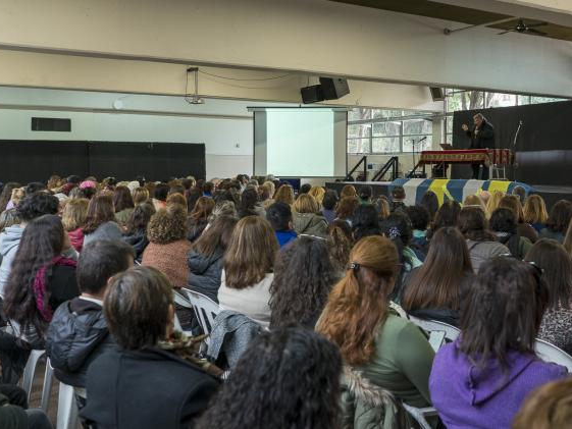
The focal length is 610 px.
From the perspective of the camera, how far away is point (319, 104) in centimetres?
1399

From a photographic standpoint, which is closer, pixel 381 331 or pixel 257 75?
pixel 381 331

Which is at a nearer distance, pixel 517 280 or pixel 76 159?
pixel 517 280

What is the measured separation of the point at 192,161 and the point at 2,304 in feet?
47.3

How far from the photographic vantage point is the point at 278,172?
628 inches

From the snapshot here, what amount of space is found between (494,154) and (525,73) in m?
1.64

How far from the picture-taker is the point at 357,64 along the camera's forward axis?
9.28m

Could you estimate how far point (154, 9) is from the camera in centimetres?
767

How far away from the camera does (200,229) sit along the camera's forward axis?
5.06 meters

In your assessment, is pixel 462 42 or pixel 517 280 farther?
pixel 462 42

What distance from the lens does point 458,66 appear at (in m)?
10.6

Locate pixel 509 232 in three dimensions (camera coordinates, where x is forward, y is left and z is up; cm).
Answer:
(460, -169, -14)

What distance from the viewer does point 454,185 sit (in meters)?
11.2

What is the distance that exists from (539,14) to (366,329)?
191 inches

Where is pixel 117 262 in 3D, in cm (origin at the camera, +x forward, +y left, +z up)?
(244, 66, -19)

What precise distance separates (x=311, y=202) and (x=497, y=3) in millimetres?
2408

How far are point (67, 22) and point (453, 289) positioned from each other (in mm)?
6025

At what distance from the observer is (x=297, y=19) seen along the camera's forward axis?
864 cm

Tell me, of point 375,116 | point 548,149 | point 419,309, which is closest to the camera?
point 419,309

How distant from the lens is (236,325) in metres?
2.62

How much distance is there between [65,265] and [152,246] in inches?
41.7

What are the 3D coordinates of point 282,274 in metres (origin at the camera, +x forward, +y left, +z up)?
(2.53, 0.01, -0.25)

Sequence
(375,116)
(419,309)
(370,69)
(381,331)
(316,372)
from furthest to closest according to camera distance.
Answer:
(375,116) > (370,69) > (419,309) > (381,331) > (316,372)
